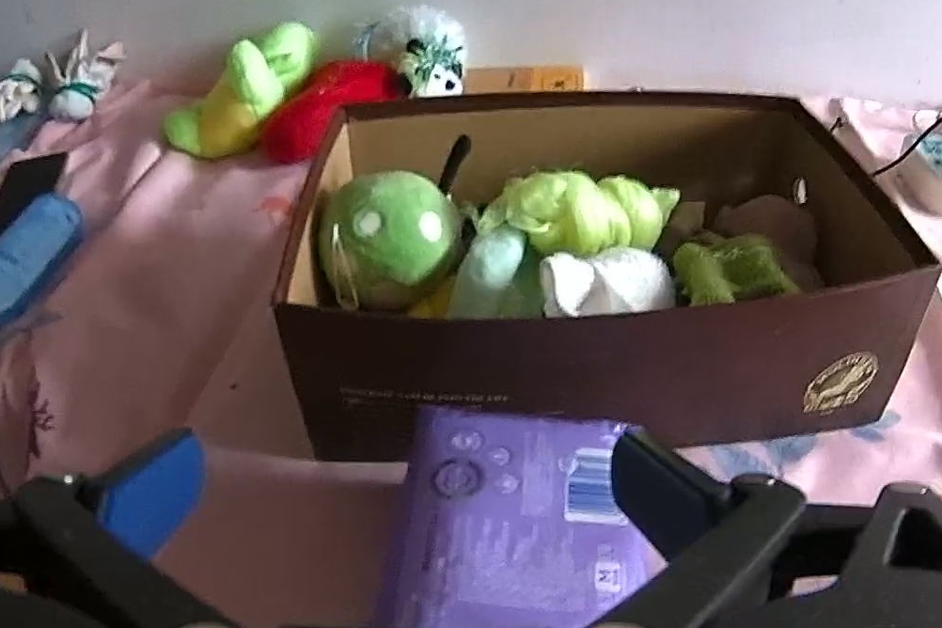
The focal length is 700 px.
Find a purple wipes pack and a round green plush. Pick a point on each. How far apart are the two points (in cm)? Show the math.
Purple wipes pack: at (511, 536), depth ≈ 24.7 cm
Round green plush: at (391, 234), depth ≈ 36.2 cm
Gap in the image plane ≈ 12.7 cm
Depth gap = 36.2 - 24.7 = 11.5 cm
Distance = sqrt(gap in the image plane^2 + depth gap^2) = sqrt(12.7^2 + 11.5^2) = 17.1 cm
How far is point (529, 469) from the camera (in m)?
0.27
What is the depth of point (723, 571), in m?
0.07
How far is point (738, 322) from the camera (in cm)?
27.4
